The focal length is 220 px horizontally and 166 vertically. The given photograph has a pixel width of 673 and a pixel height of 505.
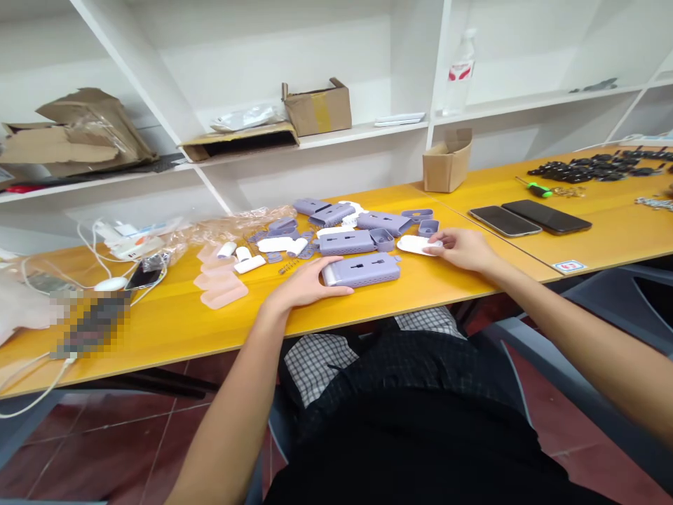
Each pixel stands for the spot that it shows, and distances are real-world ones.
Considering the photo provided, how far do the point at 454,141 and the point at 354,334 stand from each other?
2.680 ft

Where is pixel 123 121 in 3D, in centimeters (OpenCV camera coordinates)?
(-59.2, -48.2, 61.9)

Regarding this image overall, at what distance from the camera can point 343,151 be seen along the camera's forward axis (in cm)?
100.7

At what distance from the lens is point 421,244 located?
0.454 m

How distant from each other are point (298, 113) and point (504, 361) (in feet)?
3.471

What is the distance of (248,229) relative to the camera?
63.4 cm

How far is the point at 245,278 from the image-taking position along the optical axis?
484mm

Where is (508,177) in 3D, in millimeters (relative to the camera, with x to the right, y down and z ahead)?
(562, -327, 728)

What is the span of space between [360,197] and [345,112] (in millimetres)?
381

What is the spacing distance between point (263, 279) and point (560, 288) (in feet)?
2.834

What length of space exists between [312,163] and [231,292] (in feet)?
2.933

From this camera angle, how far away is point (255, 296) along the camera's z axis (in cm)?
43.7

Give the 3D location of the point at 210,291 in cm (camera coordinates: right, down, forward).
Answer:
(-24.1, 9.9, 43.3)

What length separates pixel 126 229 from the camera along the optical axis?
70.8cm

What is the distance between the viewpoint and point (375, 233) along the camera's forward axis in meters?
0.531

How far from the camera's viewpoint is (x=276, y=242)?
21.60 inches

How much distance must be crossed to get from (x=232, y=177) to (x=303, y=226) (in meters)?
0.538

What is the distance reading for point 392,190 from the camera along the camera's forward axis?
0.760 m
